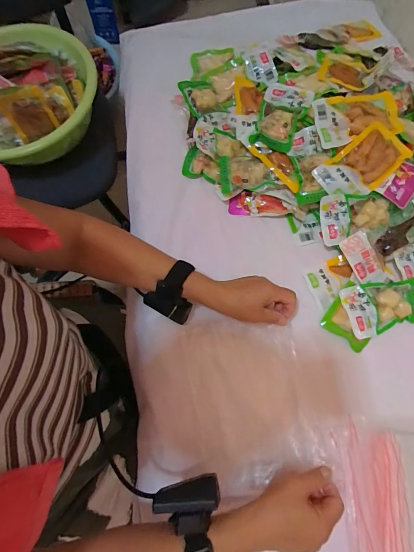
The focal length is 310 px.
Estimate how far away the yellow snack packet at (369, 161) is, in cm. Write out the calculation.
Edges: (326, 163), (411, 152)
True size ≈ 13.7 cm
Apparent size = √((411 − 326)² + (163 − 152)²) = 86 px
Depth = focal length × true size ÷ apparent size = 310 × 13.7 ÷ 86 = 49.4 cm
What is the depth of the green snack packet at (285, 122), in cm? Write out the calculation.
Edges: (292, 86), (273, 150)
True size ≈ 11.6 cm
Apparent size = √((292 − 273)² + (150 − 86)²) = 67 px
Depth = focal length × true size ÷ apparent size = 310 × 11.6 ÷ 67 = 53.7 cm
